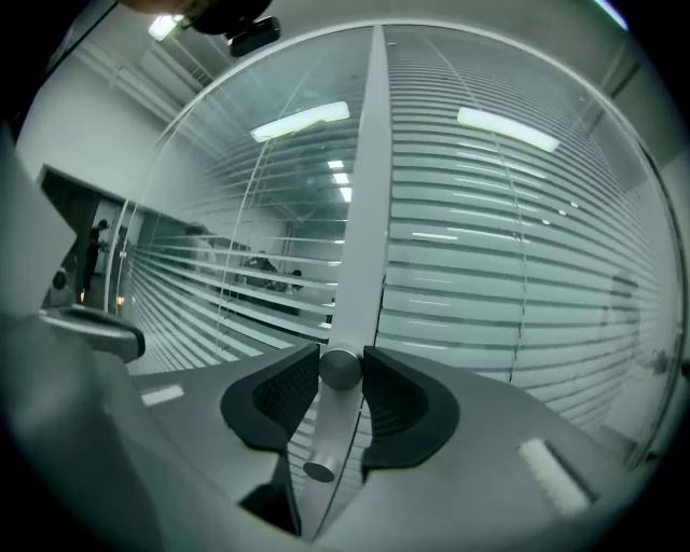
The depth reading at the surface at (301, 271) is 16.9 cm.
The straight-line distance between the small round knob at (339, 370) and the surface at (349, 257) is 8.6 cm.
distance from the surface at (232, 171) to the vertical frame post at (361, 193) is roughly 26.5 cm
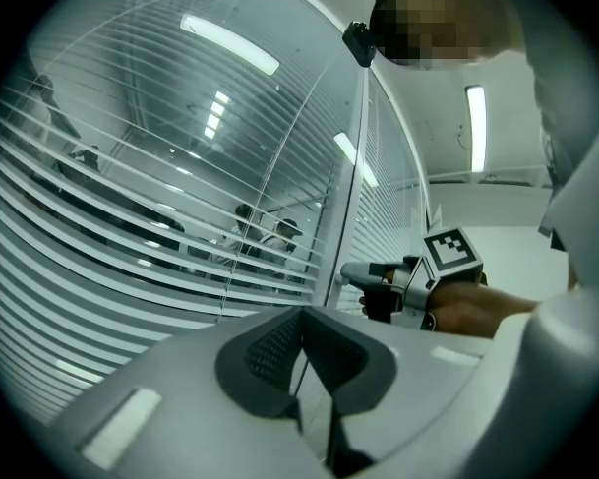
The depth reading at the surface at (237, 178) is 17.3 cm.
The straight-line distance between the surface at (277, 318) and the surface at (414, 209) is 122.9 cm.
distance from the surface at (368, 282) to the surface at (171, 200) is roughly 26.0 cm
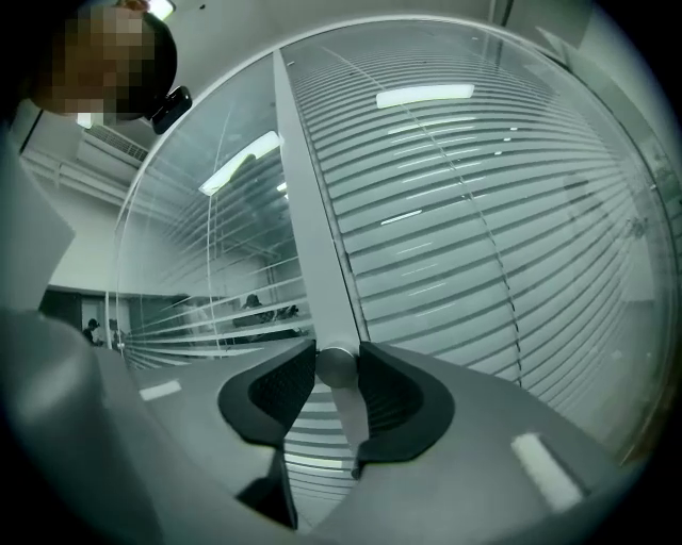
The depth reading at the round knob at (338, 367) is 11.0 cm.
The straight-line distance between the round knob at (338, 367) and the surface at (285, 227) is 15.6 cm.
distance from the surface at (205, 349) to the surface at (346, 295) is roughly 25.1 cm
